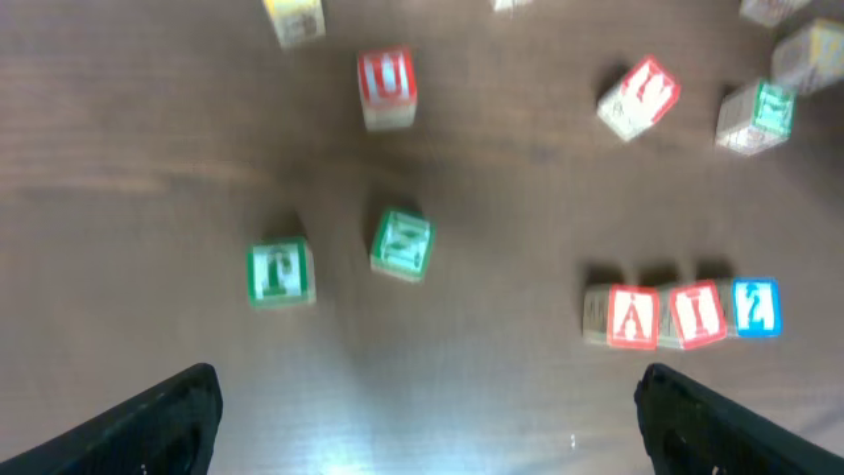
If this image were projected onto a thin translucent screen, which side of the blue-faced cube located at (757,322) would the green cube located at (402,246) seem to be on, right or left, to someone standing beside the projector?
Left.
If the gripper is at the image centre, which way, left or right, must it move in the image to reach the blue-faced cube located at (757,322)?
Right.
